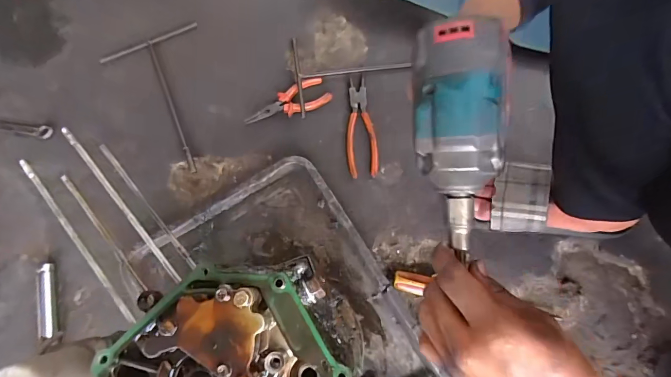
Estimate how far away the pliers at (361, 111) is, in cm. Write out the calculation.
Edges: (362, 74), (372, 177)
Actual span across the view ~ 18.3 cm
Apparent span = sqrt((372 - 362)**2 + (177 - 74)**2) = 103 px
Focal length ~ 360 px
Depth = focal length * actual span / apparent span = 360 * 18.3 / 103 = 64.0 cm
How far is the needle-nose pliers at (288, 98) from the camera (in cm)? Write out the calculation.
Edges: (250, 123), (327, 92)
Actual span across the view ~ 14.9 cm
Apparent span = sqrt((327 - 250)**2 + (123 - 92)**2) = 83 px
Depth = focal length * actual span / apparent span = 360 * 14.9 / 83 = 64.6 cm
